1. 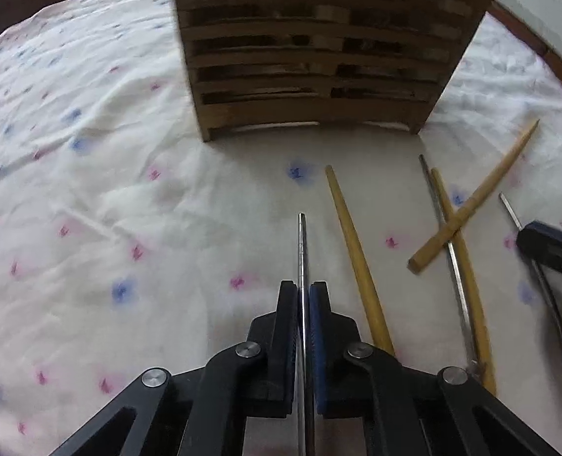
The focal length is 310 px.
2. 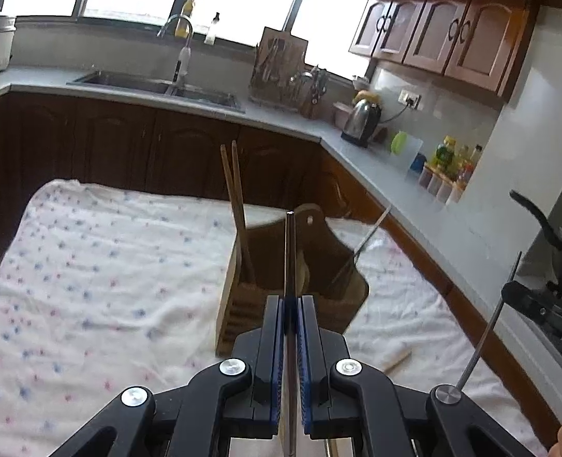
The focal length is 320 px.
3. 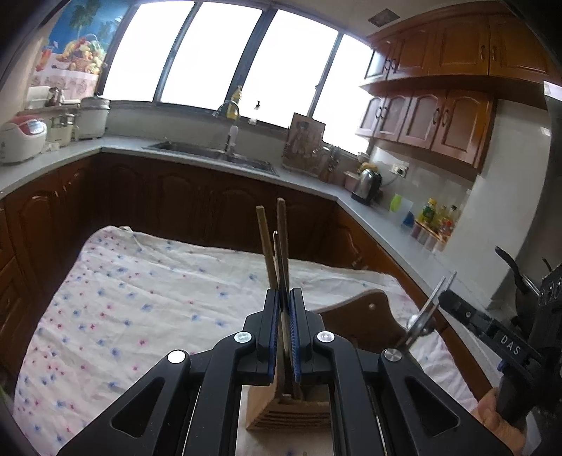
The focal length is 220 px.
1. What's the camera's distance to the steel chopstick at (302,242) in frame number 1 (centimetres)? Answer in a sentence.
The depth of the steel chopstick at (302,242) in frame number 1 is 13.9 cm.
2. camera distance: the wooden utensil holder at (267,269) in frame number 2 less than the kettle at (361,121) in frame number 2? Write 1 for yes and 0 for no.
1
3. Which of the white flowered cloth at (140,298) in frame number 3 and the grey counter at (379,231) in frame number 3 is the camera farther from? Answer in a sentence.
Ranking the white flowered cloth at (140,298) in frame number 3 and the grey counter at (379,231) in frame number 3 by depth, the farther comes out as the grey counter.
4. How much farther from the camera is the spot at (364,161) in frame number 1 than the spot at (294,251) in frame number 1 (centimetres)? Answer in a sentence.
The extra depth of the spot at (364,161) in frame number 1 over the spot at (294,251) in frame number 1 is 2.5 cm.
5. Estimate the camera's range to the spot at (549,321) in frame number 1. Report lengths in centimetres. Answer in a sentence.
The spot at (549,321) in frame number 1 lies at roughly 12.5 cm from the camera.
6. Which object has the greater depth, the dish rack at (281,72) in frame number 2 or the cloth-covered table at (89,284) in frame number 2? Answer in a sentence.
In terms of distance to the camera, between the dish rack at (281,72) in frame number 2 and the cloth-covered table at (89,284) in frame number 2 the larger belongs to the dish rack.
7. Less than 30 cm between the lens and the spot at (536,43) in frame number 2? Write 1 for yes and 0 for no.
0
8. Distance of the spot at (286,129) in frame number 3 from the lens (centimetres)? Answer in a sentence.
The distance from the camera to the spot at (286,129) in frame number 3 is 150.9 cm.
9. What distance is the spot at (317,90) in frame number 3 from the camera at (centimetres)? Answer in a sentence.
The spot at (317,90) in frame number 3 has a depth from the camera of 150.6 cm.
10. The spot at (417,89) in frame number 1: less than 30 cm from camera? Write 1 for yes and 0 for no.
1
